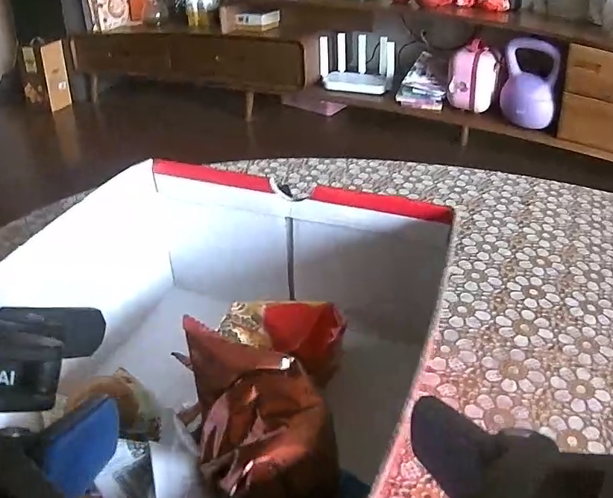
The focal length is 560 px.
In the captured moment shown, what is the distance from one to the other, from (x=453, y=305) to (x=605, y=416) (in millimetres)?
141

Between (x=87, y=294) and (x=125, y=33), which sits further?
(x=125, y=33)

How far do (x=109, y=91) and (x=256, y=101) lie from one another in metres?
0.79

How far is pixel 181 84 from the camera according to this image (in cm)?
237.8

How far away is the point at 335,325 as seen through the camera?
278 mm

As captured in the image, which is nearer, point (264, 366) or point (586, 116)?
point (264, 366)

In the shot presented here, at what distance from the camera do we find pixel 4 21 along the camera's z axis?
2.43 m

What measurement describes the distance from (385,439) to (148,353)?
0.539ft

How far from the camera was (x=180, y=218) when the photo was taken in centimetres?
37.9

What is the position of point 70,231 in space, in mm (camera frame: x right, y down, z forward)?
(-136, -11, 302)

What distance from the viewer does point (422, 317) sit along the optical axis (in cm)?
34.2

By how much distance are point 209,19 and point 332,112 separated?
576 mm

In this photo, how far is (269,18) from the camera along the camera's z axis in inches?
70.98

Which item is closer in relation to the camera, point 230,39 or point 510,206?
point 510,206

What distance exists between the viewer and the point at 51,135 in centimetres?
205.1

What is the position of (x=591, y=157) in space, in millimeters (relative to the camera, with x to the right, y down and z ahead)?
(892, -292, 1570)

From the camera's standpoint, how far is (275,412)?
197mm
